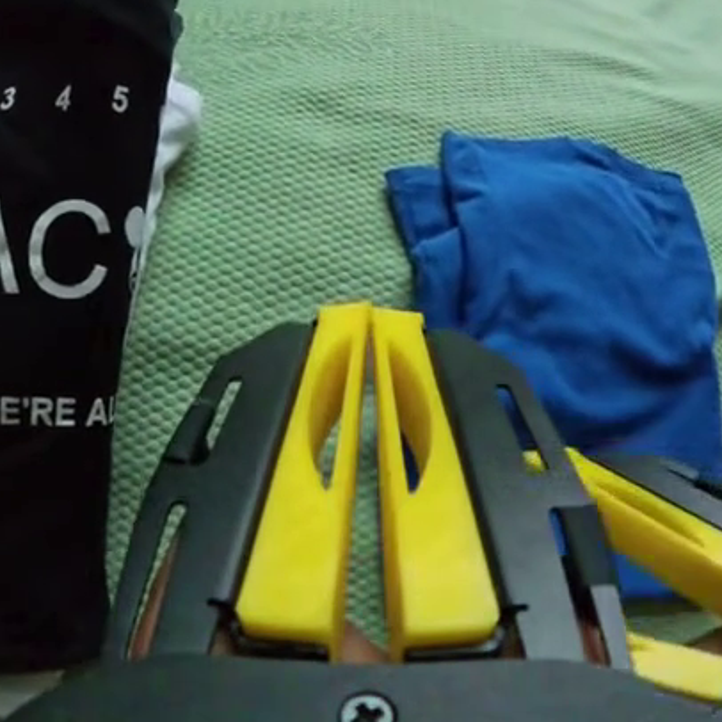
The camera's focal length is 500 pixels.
What distance is the point at <2, 427> from the camera at (centimeters)? Round it. Tell me briefly. Approximately 19 cm.
Which one is closer to the lens, the point at <628, 329> or the point at <54, 70>, in this image? Tell me briefly. Going with the point at <54, 70>.
Okay, the point at <374, 93> versus the point at <16, 287>: which one's closer to the camera? Answer in a sentence. That would be the point at <16, 287>.
